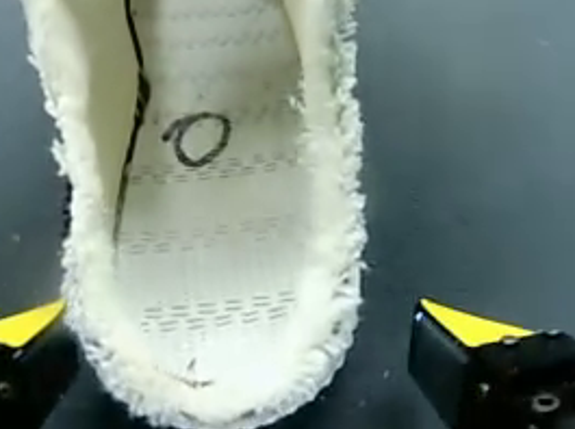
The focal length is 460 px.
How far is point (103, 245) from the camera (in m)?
0.089
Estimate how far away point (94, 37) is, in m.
0.128
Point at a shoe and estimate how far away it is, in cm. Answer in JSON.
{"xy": [241, 100], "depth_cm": 16.9}
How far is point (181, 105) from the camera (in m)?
0.166
